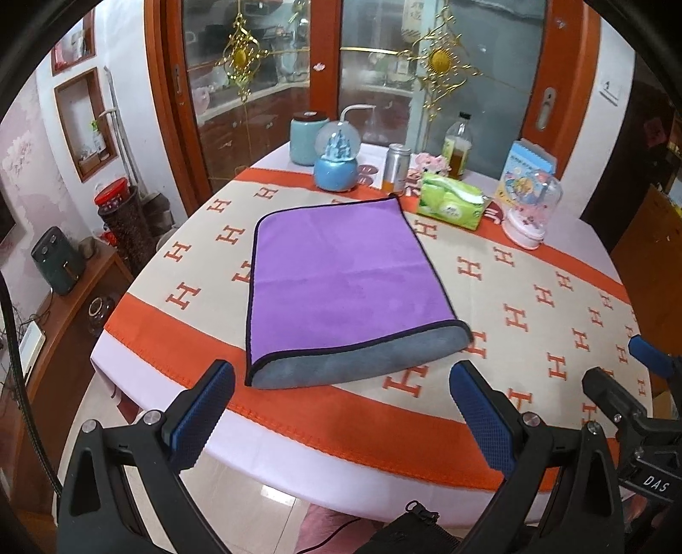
Question: From which side should air be blown at the green tissue pack to move it toward the photo's middle, right or left?
Answer: Right.

Question: Should a rope on the green tissue pack be pulled leftwards to centre it in the frame?
Answer: Yes.

